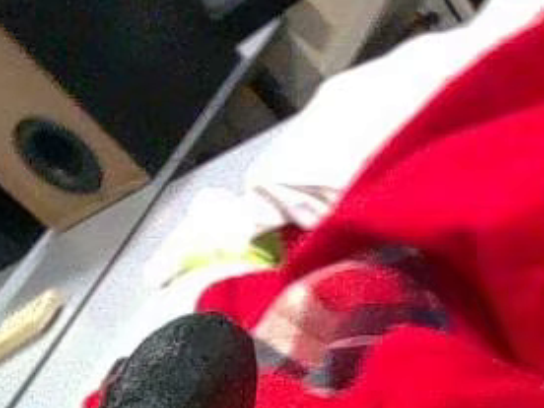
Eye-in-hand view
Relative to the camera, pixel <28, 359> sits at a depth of 75.1 cm.
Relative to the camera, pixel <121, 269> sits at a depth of 77.4 cm.
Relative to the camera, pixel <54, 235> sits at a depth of 104.0 cm.
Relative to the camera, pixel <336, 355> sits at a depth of 18.9 cm.
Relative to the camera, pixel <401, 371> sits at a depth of 15.6 cm.
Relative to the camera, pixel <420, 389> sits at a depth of 14.7 cm.
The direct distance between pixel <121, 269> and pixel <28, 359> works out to 11.9 cm.
